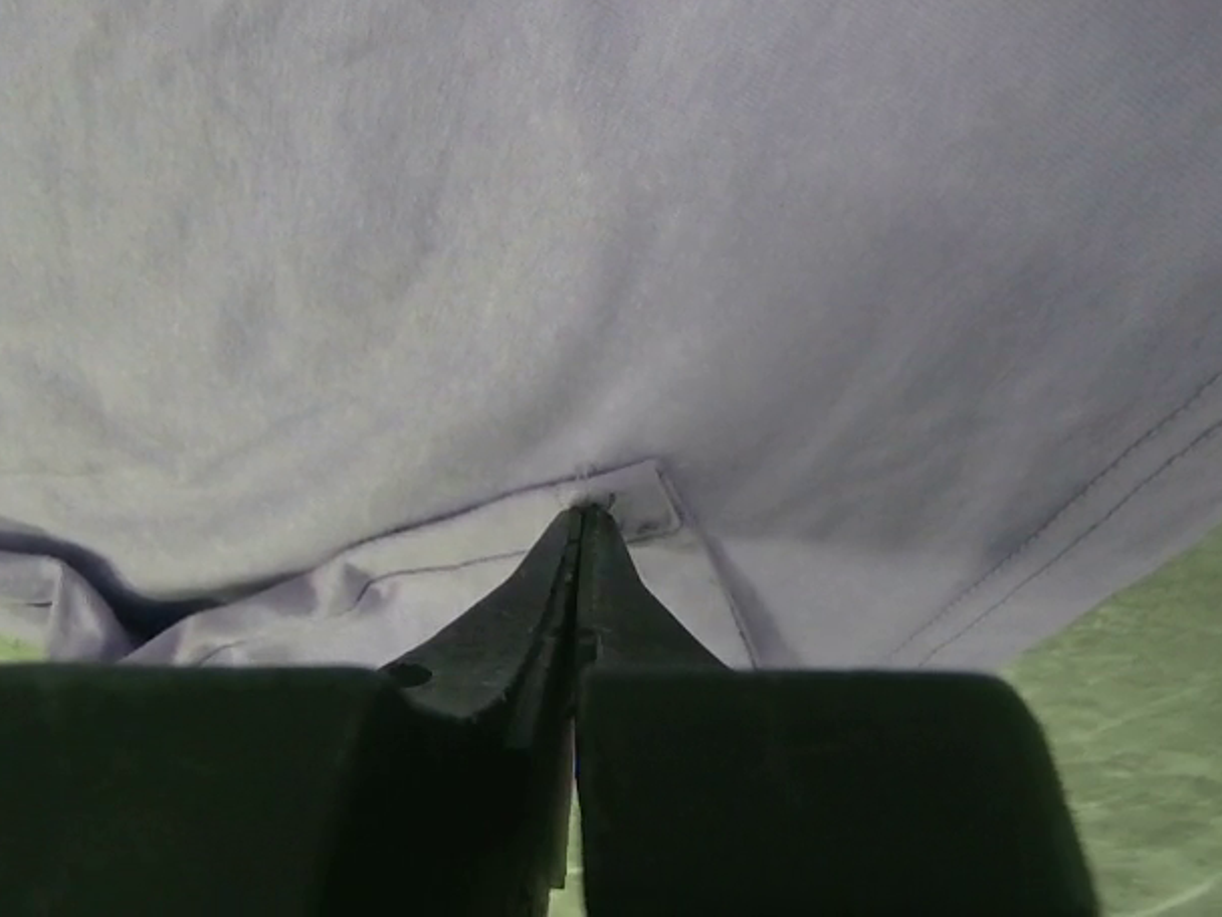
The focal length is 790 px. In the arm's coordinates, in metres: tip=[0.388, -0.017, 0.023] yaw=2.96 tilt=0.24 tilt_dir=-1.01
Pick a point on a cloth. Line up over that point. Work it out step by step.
Cloth: at (348, 248)
Where the gripper would land: (591, 501)
Offset right in the picture ≈ -0.037 m
Offset up in the picture ≈ 0.052 m
Picture right, in the arm's axes = (cos(yaw), sin(yaw)) = (cos(2.96), sin(2.96)) = (-0.984, 0.181)
Picture up, in the arm's axes = (-sin(yaw), cos(yaw)) = (-0.181, -0.984)
Move = offset right × picture right + offset up × picture up = -0.037 × (-0.984, 0.181) + 0.052 × (-0.181, -0.984) = (0.027, -0.058) m
New position = tip + move = (0.388, -0.017) + (0.027, -0.058) = (0.415, -0.075) m
Distance to move = √(0.027² + (-0.058)²) = 0.064 m
Already lined up (within 0.02 m)? 0.064 ≥ 0.02, so no
